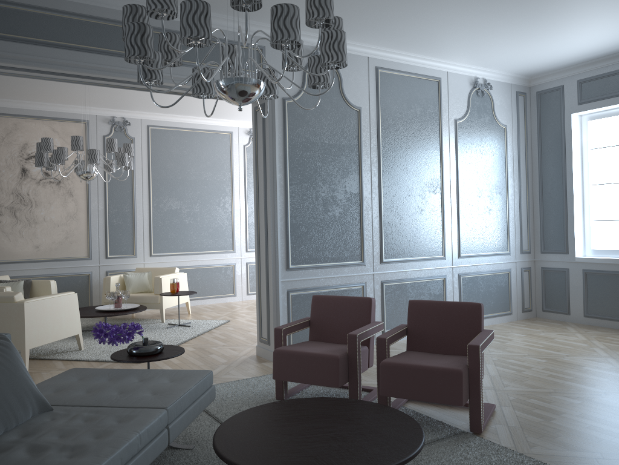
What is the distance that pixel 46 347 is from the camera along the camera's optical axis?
5.13 metres

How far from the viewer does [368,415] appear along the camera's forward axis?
2430mm

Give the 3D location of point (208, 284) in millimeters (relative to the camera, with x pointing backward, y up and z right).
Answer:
(-7927, -912, -1489)

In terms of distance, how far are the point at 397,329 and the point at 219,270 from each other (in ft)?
16.8

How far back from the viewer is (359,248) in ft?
16.0

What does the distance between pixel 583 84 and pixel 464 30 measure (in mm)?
1914

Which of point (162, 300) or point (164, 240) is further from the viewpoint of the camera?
point (164, 240)

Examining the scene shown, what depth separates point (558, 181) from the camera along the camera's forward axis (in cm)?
592

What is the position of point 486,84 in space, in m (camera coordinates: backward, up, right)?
(-5.78, 1.49, 1.91)

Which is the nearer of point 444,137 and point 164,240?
point 444,137

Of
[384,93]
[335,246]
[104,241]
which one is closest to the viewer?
[335,246]

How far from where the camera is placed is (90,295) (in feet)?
23.1

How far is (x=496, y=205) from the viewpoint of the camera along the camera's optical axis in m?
5.86

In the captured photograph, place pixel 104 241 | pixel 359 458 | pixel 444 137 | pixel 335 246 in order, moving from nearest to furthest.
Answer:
pixel 359 458, pixel 335 246, pixel 444 137, pixel 104 241

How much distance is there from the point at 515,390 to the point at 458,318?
0.76m

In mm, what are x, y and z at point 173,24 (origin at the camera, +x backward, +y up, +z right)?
(-3995, 1478, -1016)

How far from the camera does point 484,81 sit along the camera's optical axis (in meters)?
5.80

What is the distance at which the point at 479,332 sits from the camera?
10.2 ft

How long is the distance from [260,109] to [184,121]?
212 inches

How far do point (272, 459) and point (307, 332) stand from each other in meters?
2.57

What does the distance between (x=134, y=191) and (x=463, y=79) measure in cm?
451

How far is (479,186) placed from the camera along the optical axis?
18.8ft

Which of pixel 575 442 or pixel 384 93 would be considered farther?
pixel 384 93
